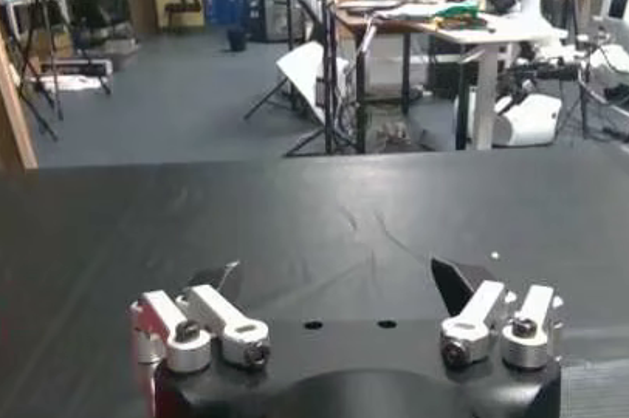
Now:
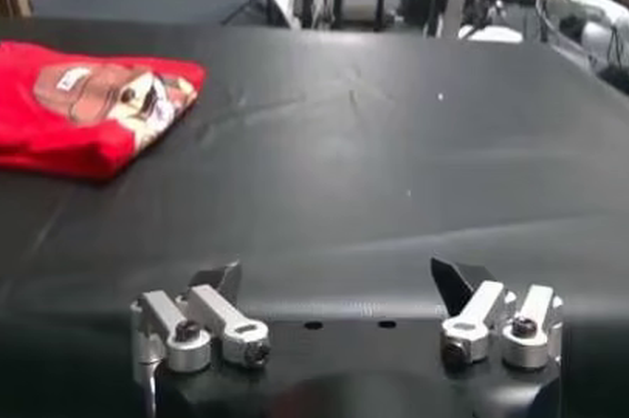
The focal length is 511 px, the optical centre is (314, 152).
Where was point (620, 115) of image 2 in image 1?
out of view
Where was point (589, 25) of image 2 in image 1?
out of view
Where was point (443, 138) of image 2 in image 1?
hidden
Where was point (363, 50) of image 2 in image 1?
[386, 183]
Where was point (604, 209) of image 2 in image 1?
out of view
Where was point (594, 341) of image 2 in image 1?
out of view
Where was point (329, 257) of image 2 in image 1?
out of view
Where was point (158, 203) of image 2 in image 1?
out of view
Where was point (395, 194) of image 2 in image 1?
out of view
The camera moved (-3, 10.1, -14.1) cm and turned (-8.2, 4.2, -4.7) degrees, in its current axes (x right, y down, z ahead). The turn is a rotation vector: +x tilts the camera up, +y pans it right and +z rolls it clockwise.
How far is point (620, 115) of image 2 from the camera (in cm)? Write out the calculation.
Same point in image 1: out of view, so can't triangulate
Estimated depth ≈ 58.4 cm
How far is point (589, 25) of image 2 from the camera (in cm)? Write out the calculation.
Same point in image 1: out of view, so can't triangulate
Estimated depth ≈ 182.9 cm
